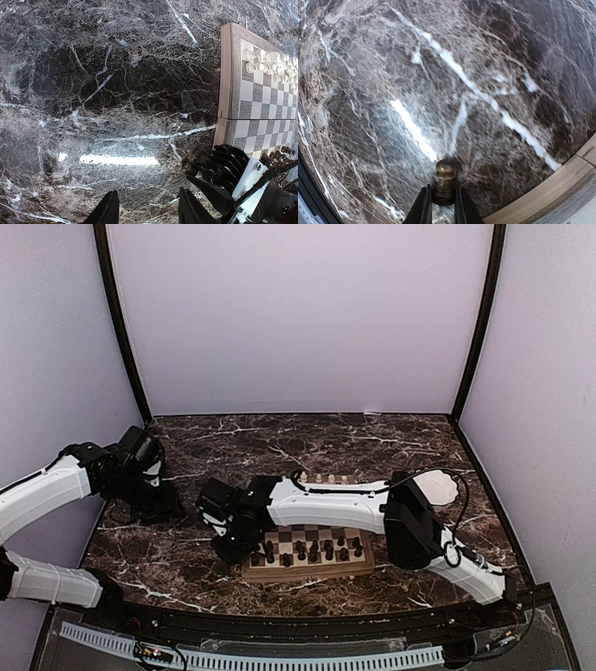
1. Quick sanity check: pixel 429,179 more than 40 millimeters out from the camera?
yep
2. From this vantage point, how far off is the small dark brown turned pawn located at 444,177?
88 millimeters
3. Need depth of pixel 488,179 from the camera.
92 millimeters
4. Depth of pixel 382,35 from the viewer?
100 millimeters
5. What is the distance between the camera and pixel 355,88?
108 millimeters
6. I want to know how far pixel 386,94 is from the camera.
102 millimeters
